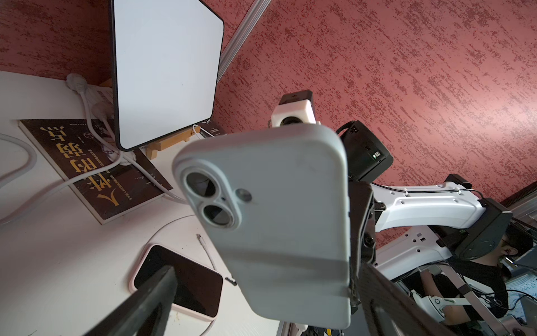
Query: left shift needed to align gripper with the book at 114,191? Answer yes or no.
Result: yes
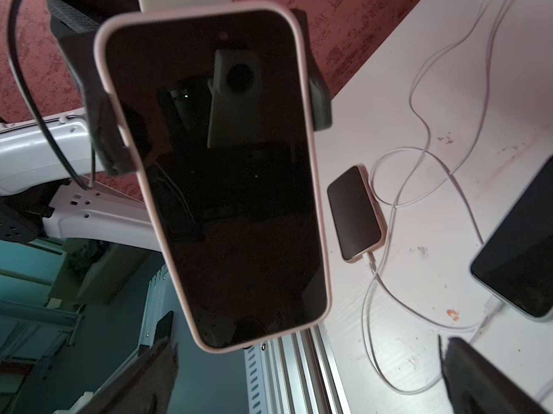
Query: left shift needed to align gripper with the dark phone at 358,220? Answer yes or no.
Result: no
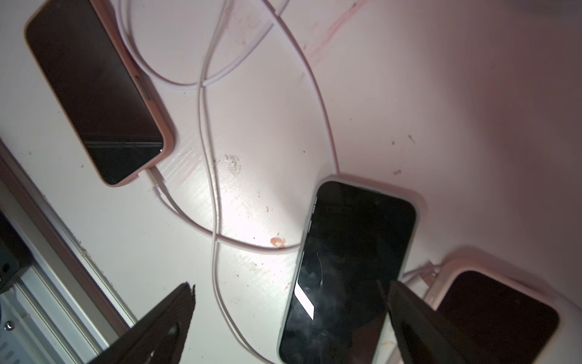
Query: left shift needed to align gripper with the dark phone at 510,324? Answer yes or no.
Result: no
